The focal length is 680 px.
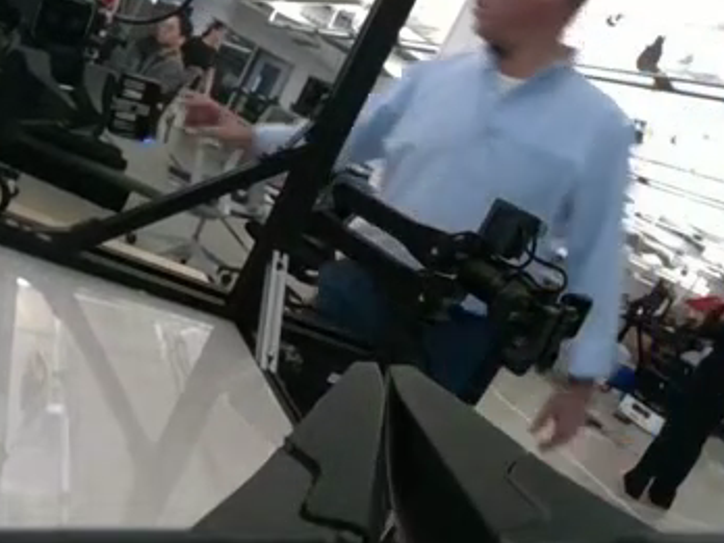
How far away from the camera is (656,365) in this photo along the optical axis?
386.7cm

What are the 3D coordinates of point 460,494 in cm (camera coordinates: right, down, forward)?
(1.0, 2.2, 6.6)

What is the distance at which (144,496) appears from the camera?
37.7 cm

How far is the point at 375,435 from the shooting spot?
7.9 centimetres

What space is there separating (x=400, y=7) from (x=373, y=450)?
69.3 cm

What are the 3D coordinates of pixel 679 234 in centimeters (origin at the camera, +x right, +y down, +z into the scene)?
(196.0, -23.2, 428.2)

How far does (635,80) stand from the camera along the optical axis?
4.383 m

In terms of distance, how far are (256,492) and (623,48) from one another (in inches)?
188.95

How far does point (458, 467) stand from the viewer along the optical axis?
2.78 inches

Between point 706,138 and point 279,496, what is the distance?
4.802 m

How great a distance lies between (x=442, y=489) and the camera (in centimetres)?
7.3

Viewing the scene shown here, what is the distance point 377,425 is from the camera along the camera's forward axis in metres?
0.082

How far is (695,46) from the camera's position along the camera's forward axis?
4.150 meters

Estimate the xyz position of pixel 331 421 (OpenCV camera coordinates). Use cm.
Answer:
(-0.4, 1.8, 8.2)

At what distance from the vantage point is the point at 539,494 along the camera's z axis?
0.065 meters
